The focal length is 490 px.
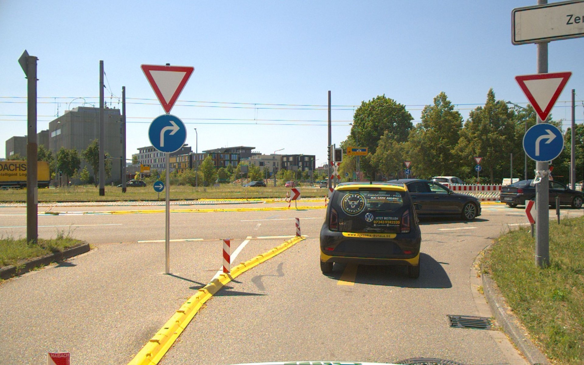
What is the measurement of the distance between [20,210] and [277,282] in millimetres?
18359

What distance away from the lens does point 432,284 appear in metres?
7.45

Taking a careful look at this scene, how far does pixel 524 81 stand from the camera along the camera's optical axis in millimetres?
8268

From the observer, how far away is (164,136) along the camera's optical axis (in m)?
8.17

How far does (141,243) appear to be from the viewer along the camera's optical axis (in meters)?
11.6

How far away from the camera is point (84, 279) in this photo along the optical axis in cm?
739

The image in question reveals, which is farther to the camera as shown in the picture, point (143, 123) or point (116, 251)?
point (116, 251)

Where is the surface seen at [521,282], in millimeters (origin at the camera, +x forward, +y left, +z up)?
(6442, -2947, -1286)

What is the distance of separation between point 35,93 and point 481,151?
194ft

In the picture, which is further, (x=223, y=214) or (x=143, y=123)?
(x=223, y=214)

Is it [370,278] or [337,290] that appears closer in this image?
[337,290]

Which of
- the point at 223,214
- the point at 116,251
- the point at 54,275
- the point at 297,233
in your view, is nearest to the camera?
the point at 54,275

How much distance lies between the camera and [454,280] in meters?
7.84

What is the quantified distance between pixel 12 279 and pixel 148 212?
502 inches

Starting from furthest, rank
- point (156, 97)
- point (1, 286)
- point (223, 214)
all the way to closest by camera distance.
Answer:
point (223, 214) > point (156, 97) > point (1, 286)

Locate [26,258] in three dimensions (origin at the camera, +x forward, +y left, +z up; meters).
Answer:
(8.09, 4.45, -1.24)

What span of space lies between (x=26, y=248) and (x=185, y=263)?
2.86 metres

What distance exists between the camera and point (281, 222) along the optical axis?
54.3ft

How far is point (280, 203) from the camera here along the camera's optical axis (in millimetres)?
26579

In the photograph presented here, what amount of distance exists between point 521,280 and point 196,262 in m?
5.36

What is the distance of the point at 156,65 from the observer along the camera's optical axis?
843 centimetres

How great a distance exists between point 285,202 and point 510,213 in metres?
11.5

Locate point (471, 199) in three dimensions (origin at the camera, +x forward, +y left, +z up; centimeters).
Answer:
(2884, -1029, -113)
